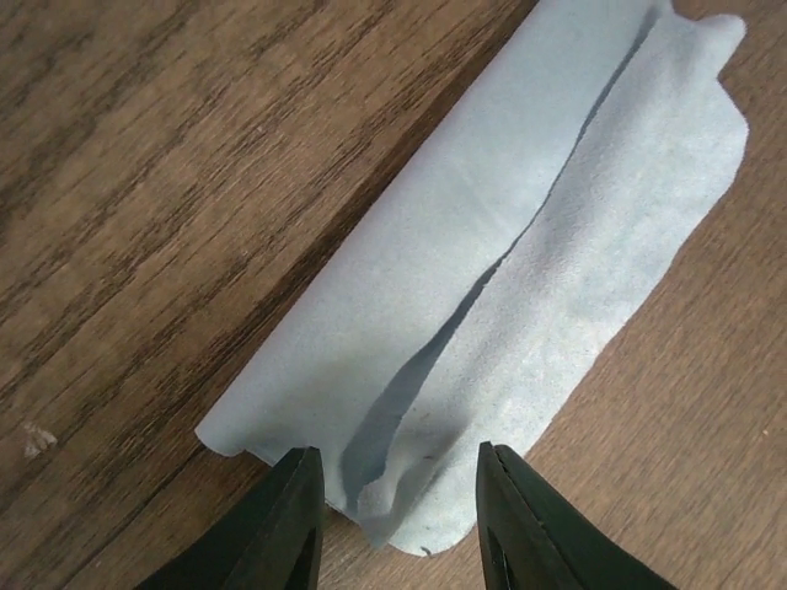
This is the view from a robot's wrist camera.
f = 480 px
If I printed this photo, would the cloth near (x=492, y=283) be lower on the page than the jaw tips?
No
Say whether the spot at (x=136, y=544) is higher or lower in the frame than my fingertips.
Lower
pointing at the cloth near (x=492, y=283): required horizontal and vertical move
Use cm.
Right: 2.0 centimetres, up: 3.0 centimetres
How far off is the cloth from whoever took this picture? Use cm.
10.5 centimetres
